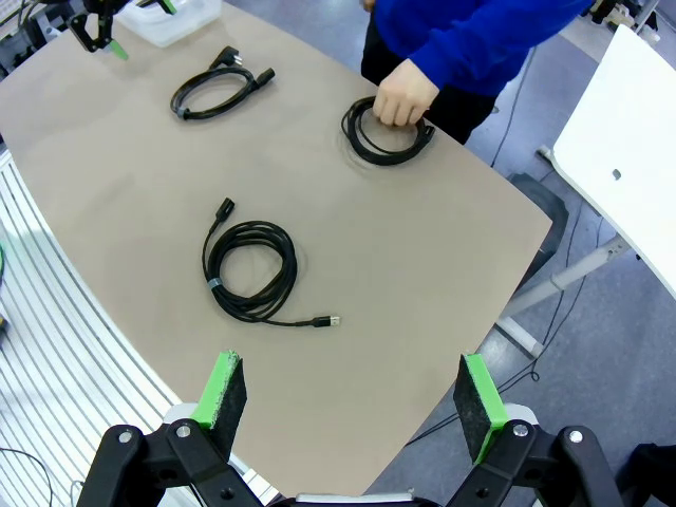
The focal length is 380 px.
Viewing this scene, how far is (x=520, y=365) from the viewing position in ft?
4.610

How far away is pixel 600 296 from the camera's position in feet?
5.082

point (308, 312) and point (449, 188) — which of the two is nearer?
point (308, 312)

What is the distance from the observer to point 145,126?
0.594 metres

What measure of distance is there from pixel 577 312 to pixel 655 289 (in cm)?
65.1

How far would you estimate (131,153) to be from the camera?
0.571 metres

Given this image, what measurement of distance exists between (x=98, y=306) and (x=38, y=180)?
0.264 meters

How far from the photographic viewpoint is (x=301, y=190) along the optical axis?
22.48 inches

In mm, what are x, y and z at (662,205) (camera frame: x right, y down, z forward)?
(774, -133, 680)

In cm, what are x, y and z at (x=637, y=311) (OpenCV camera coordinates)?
(152.5, 25.4, 154.0)

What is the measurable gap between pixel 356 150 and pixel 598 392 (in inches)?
62.12

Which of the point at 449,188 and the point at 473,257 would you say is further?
the point at 449,188

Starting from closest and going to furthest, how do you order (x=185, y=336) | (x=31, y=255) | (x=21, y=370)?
(x=185, y=336) < (x=21, y=370) < (x=31, y=255)

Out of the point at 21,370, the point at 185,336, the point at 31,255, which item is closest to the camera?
the point at 185,336

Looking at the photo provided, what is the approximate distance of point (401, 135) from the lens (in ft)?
2.065

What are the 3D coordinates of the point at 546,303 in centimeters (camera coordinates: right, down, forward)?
(90.8, 18.5, 151.2)

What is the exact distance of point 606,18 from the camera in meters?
2.608

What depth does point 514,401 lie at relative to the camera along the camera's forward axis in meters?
1.349

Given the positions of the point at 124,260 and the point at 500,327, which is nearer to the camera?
the point at 124,260

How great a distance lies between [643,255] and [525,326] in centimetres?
89.7

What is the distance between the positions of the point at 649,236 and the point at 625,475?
54.91 inches

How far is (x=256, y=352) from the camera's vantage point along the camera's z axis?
480 mm

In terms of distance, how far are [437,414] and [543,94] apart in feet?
6.438
